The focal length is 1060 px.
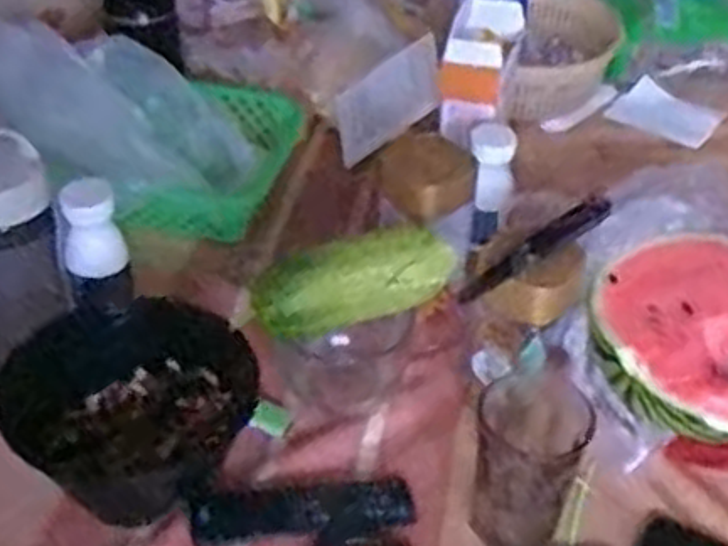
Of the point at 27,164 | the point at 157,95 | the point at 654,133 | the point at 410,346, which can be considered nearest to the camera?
the point at 27,164

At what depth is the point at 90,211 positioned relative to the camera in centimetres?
80.3

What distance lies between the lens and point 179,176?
0.931 m

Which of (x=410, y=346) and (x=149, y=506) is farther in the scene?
(x=410, y=346)

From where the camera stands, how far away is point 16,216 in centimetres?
69.1

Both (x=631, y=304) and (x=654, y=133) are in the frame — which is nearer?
(x=631, y=304)

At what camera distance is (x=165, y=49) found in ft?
3.408

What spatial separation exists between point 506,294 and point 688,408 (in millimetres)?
140

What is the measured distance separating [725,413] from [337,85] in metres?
0.552

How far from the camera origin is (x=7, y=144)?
0.681 m

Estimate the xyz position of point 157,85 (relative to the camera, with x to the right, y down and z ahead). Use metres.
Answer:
(-0.186, -0.170, 0.969)

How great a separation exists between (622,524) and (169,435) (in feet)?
1.027

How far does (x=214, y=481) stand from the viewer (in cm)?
72.2

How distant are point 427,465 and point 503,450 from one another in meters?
0.085

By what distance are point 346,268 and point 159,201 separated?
25.5 cm

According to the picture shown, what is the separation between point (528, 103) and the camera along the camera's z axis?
3.559ft

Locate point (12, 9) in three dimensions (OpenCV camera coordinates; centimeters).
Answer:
(-35.0, -26.3, 107.7)

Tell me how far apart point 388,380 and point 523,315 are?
0.425 feet

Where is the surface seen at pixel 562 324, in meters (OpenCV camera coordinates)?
(0.139, 0.036, 0.735)

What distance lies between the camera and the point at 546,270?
0.696 metres

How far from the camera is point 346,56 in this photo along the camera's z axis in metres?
1.066

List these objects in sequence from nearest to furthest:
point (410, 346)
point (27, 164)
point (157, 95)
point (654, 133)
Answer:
point (27, 164), point (410, 346), point (157, 95), point (654, 133)

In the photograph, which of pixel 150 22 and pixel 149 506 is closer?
pixel 149 506
